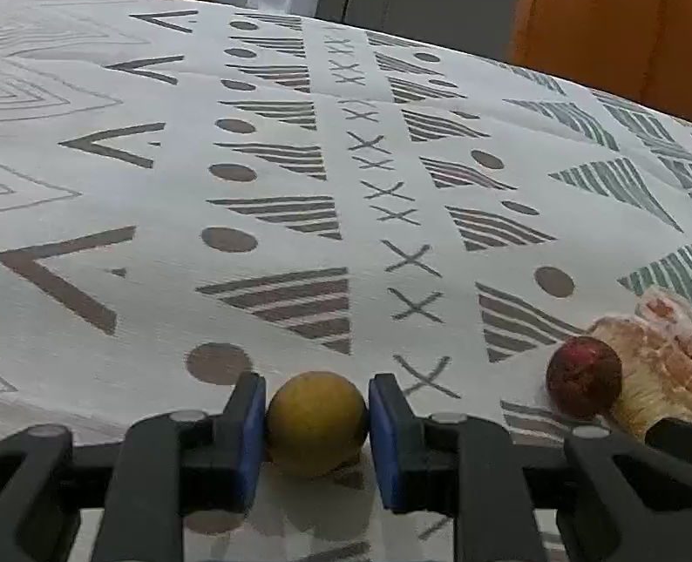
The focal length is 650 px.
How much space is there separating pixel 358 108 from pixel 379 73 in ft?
0.185

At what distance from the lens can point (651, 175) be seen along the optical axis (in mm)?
362

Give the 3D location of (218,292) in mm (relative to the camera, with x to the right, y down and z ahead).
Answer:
(-39, 4, 197)

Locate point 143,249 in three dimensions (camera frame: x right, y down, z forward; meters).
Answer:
(-0.065, -0.010, 0.201)

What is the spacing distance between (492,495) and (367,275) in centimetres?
14.1

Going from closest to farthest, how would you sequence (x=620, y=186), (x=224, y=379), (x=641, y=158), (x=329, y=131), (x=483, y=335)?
(x=224, y=379)
(x=483, y=335)
(x=329, y=131)
(x=620, y=186)
(x=641, y=158)

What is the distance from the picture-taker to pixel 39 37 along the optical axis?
0.324 metres

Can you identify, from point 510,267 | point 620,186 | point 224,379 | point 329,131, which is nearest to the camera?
point 224,379

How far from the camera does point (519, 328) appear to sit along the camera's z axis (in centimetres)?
22.2

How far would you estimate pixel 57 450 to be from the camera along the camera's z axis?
0.087m

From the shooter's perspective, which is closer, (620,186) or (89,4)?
(620,186)

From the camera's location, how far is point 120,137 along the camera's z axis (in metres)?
0.258

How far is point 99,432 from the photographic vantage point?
15.5cm

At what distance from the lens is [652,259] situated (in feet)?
0.921

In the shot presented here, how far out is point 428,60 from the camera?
420 millimetres

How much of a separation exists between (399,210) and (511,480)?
0.590 feet

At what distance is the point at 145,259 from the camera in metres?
0.198

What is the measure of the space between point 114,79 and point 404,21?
1438 millimetres

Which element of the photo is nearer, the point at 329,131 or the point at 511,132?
the point at 329,131

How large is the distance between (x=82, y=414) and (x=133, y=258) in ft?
0.192

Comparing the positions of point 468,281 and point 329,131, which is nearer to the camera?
point 468,281

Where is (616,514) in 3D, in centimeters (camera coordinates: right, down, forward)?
(3.3, 2.9, 7.2)

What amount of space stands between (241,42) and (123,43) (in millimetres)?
73
